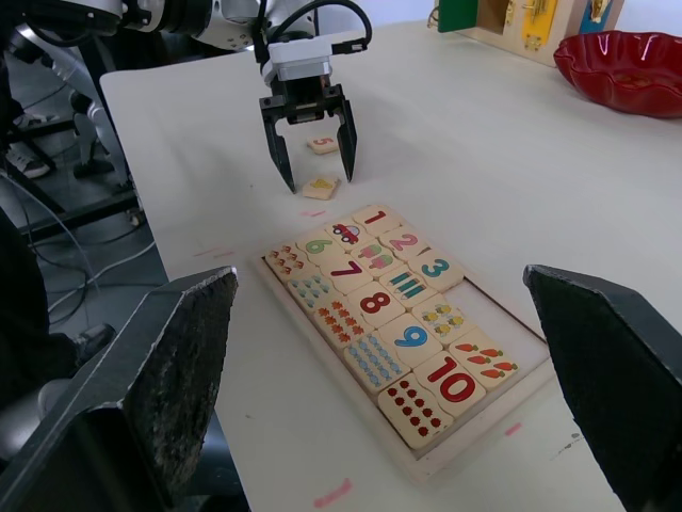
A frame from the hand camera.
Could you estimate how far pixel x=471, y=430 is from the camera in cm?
21.9
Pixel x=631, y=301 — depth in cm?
7.1
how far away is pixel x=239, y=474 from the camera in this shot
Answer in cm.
21.0
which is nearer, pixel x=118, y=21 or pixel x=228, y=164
pixel x=118, y=21
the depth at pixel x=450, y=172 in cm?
40.9
